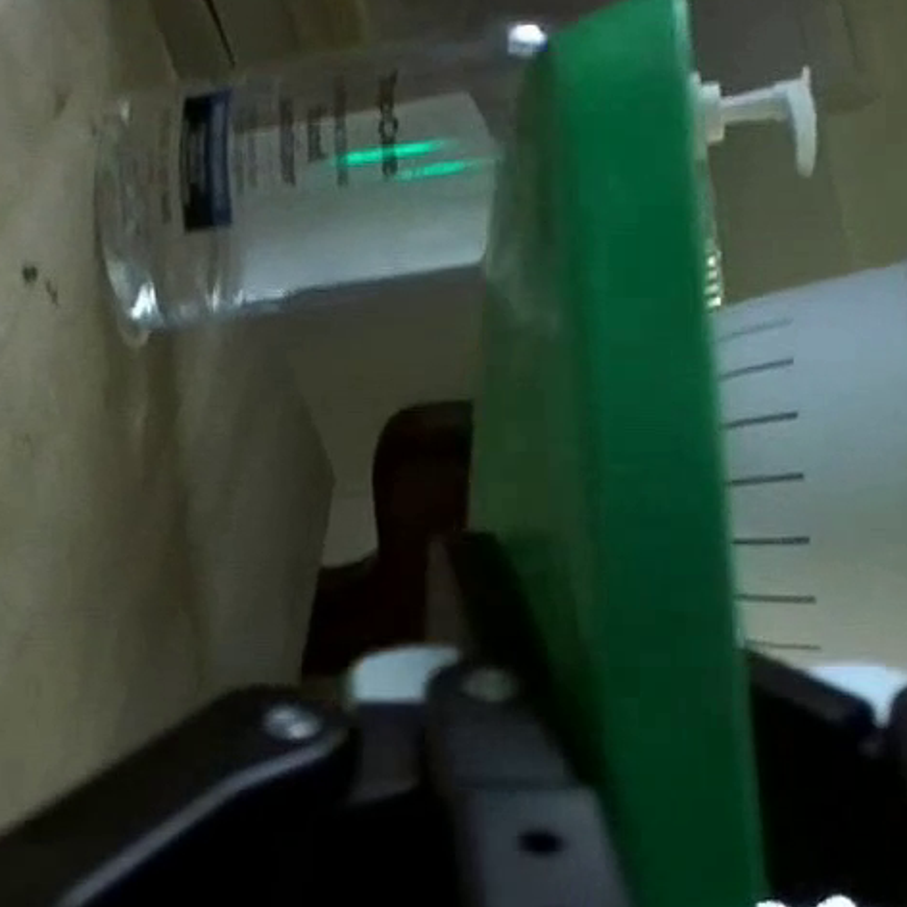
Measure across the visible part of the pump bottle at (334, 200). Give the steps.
True span ≈ 9.1 cm
Endpoints: (307, 58), (353, 292)
Span in the image = √((353 − 307)² + (292 − 58)²) = 238 px
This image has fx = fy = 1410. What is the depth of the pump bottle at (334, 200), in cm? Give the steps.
Distance from the camera = focal length × true span / span in the image = 1410 × 9.1 / 238 = 53.9 cm
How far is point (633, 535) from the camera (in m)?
0.11
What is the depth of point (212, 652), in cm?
61.3
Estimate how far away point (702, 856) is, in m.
0.11
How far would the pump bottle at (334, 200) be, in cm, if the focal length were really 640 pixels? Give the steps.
Distance from the camera = focal length × true span / span in the image = 640 × 9.1 / 238 = 24.5 cm
